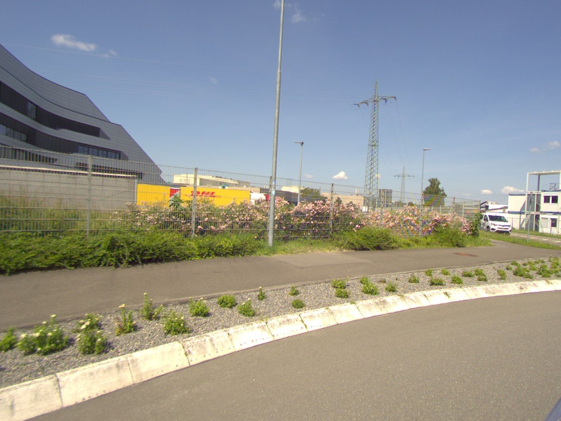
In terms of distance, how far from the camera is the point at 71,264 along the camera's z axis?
259 inches

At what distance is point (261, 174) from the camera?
966cm

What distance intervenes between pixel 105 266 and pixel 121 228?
105 centimetres

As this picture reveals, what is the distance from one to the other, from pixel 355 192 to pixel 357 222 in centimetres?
97

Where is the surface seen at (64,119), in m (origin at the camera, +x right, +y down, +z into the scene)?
(-42.58, -17.30, 72.41)

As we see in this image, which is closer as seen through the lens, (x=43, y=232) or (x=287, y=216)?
(x=43, y=232)

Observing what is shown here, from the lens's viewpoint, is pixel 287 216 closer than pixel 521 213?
Yes

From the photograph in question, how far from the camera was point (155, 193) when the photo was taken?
126 feet

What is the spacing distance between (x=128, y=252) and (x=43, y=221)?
194cm

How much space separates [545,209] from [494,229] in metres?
25.1

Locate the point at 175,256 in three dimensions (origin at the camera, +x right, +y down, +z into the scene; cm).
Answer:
(-221, 93, 765)

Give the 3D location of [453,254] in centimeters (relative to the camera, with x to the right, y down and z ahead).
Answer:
(544, 132, 1094)

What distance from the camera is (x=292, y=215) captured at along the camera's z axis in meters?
10.5

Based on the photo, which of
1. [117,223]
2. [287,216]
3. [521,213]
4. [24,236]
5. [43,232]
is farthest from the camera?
[521,213]

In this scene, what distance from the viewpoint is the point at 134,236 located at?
721 centimetres

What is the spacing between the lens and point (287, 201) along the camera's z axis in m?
10.8

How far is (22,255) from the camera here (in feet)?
20.0

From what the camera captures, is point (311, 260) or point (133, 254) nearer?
point (133, 254)

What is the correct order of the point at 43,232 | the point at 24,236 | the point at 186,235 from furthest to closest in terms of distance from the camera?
the point at 186,235, the point at 43,232, the point at 24,236

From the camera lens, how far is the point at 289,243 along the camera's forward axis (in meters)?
9.82

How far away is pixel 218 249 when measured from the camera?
830 centimetres

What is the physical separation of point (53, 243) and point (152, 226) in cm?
193

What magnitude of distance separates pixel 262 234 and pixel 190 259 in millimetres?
2251
